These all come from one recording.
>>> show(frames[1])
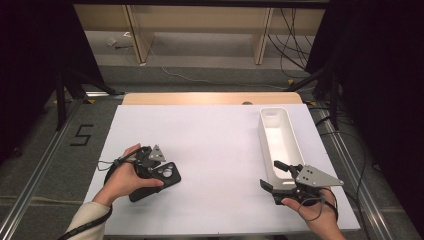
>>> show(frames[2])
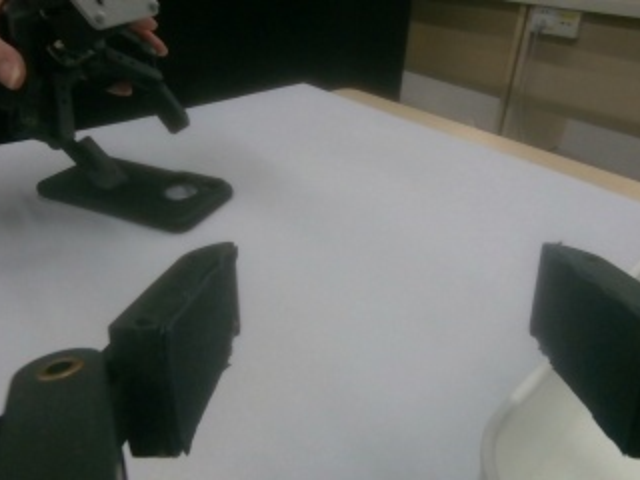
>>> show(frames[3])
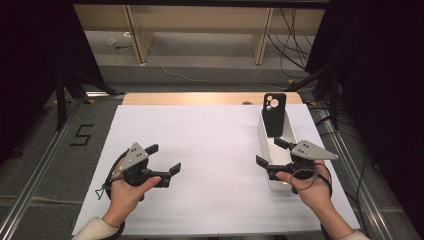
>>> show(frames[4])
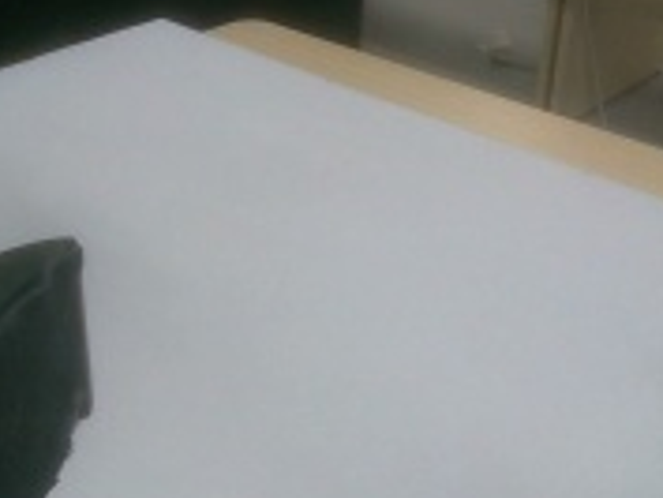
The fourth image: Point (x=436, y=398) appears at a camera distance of 31.2cm.
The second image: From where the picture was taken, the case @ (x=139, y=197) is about 37.6cm away.
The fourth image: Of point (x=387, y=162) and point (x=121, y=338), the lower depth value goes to point (x=121, y=338).
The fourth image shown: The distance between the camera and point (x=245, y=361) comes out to 33.1cm.
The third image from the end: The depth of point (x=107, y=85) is 36.5cm.
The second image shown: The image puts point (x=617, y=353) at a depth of 7.1cm.
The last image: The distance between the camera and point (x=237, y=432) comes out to 30.0cm.
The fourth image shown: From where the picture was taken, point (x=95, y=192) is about 44.1cm away.
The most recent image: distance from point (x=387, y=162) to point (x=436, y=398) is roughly 18.9cm
